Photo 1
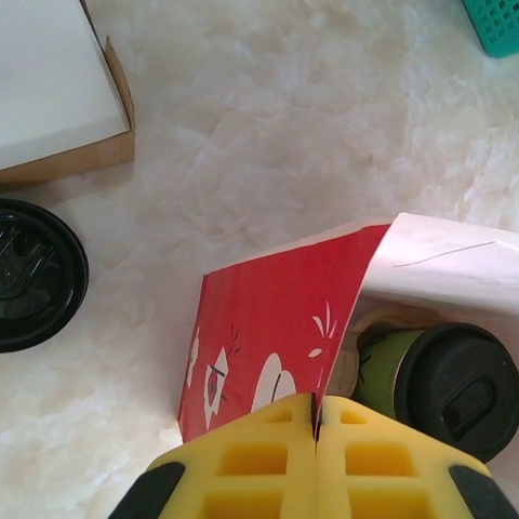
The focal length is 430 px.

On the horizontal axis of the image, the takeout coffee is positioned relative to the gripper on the right.
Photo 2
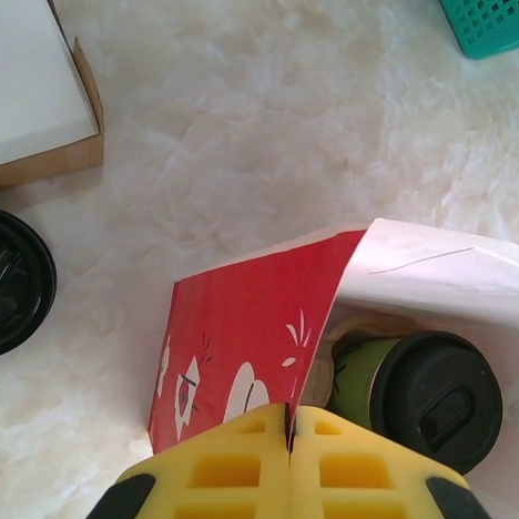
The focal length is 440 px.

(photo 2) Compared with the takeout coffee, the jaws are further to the left in the image.
